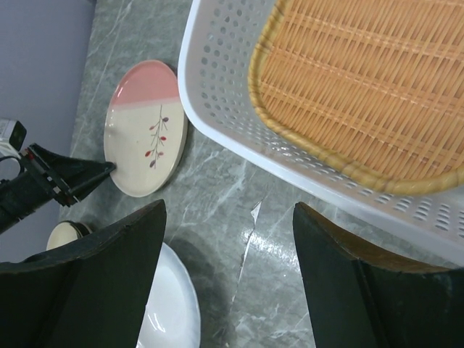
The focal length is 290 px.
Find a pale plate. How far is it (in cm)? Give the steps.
Position in the image: (146, 125)
Edges: (145, 61), (145, 195)
Span in pixels = 195 - 61 = 134 px
Real span: about 20.8 cm
Distance = focal length * real span / span in pixels = 290 * 20.8 / 134 = 45.0 cm
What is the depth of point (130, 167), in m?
0.46
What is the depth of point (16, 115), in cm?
56.3
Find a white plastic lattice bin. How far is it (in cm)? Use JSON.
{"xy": [222, 30], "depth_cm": 28.3}
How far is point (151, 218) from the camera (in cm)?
12.6
